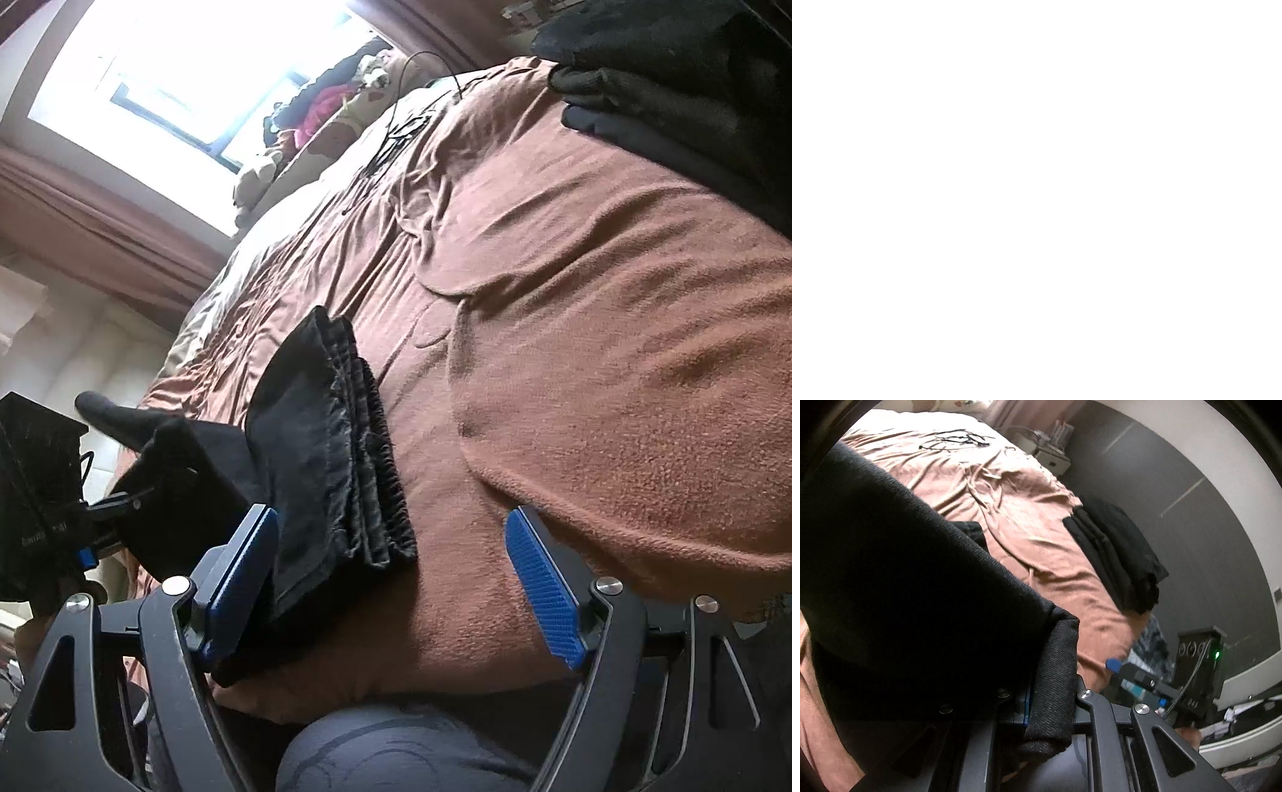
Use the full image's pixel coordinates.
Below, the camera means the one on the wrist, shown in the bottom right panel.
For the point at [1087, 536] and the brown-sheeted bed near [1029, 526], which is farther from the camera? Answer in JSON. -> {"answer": "point at [1087, 536]"}
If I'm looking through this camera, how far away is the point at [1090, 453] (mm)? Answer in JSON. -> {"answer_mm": 1112}
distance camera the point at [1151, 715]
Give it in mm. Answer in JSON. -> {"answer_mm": 61}
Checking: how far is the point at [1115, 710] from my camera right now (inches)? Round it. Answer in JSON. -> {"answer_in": 3}
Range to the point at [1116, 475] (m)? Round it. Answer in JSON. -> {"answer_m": 1.09}
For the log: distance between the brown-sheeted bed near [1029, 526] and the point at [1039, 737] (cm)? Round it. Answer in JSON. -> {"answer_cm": 38}
